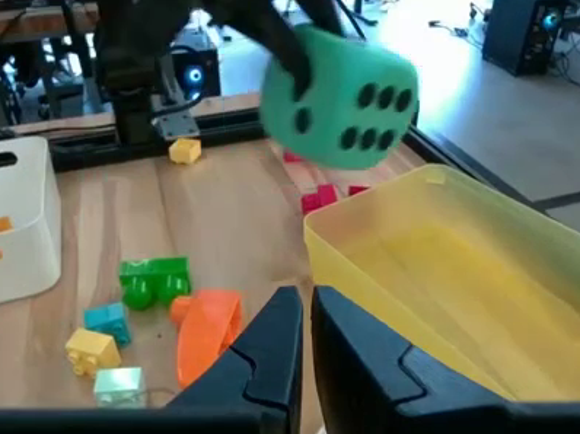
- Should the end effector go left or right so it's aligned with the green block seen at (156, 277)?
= left
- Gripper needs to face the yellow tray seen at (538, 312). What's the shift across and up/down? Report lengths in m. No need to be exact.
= right 0.23, then down 0.16
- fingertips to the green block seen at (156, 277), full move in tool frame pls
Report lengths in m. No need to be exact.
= left 0.11, then down 0.13, then forward 0.29
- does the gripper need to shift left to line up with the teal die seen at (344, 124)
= No
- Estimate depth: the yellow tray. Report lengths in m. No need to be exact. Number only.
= 0.42
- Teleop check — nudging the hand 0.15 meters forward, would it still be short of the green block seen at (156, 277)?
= Yes
